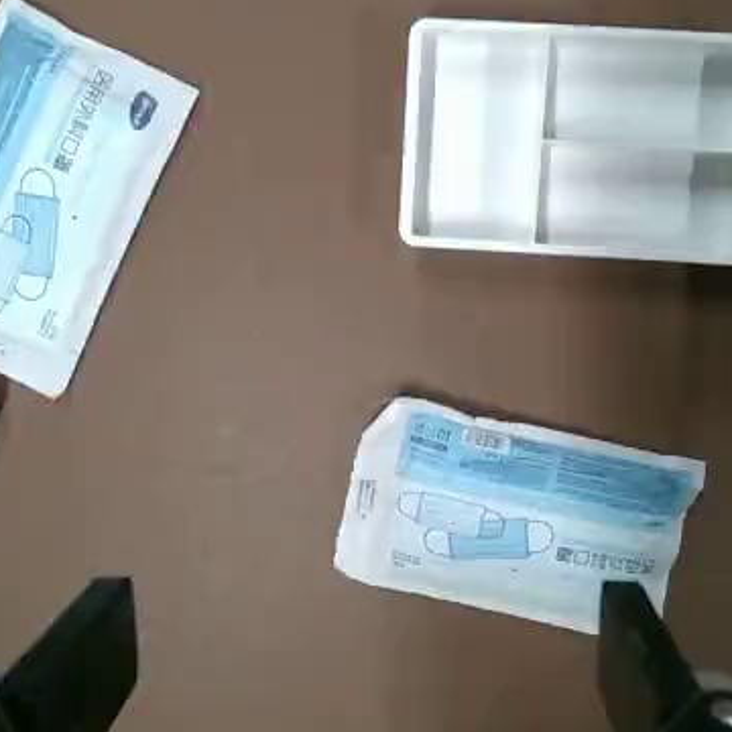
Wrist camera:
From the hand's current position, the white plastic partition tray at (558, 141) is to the right.
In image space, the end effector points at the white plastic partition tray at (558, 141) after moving up.
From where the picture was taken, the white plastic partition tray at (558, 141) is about 20.8 in away.
